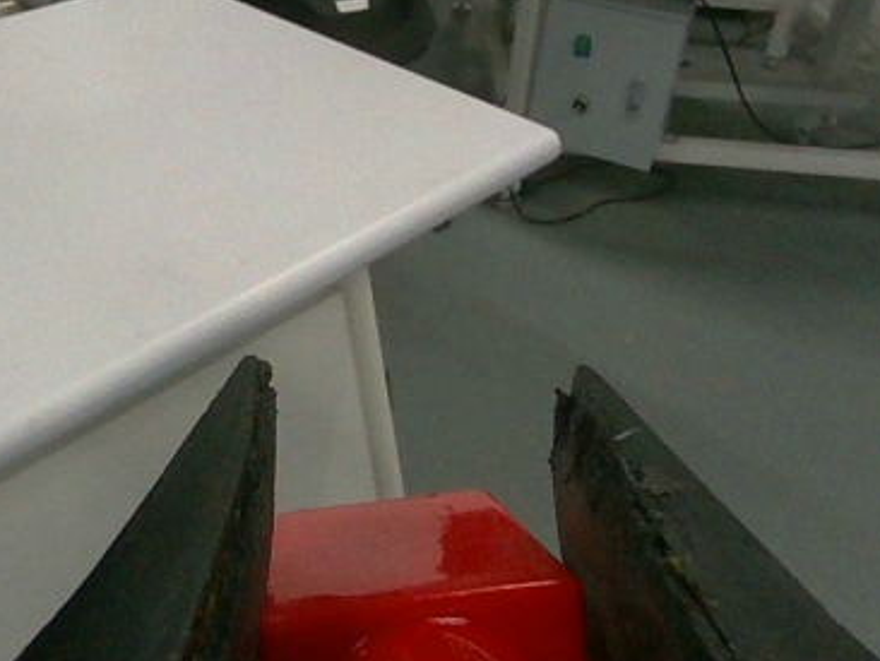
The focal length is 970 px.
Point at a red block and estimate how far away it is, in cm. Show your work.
Location: (421, 618)
Edge pixels: (263, 616), (585, 616)
Apparent size = 585 - 263 = 322 px
Physical size: about 2.8 cm
Distance from the camera = focal length * physical size / apparent size = 970 * 2.8 / 322 = 8.4 cm
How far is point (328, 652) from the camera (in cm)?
8.3
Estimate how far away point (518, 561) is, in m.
0.089
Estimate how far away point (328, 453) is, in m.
0.830
